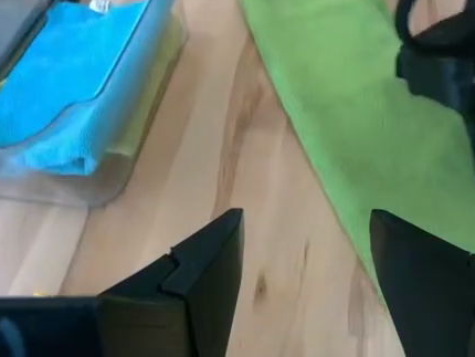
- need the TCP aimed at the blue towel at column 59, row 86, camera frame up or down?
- Up.
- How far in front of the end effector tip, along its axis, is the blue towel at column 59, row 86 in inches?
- 8.5 inches.
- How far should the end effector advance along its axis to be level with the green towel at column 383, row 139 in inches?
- 7.7 inches.
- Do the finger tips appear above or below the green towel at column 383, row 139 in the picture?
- Below.
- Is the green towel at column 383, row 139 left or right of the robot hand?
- Right.
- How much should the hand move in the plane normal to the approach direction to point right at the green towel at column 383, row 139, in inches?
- 3.2 inches right and 1.2 inches down.
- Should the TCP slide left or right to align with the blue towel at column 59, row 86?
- Left.
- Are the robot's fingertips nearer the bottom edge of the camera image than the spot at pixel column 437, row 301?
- No.
